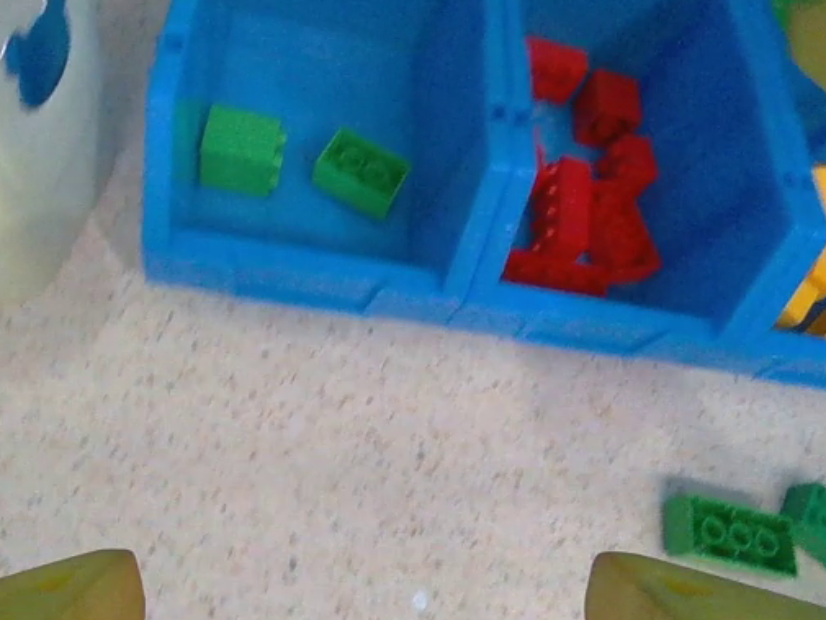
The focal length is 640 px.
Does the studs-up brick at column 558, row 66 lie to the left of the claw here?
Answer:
no
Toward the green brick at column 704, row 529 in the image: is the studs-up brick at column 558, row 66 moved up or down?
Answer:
down
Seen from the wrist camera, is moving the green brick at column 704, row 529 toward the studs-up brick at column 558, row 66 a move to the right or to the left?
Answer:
left
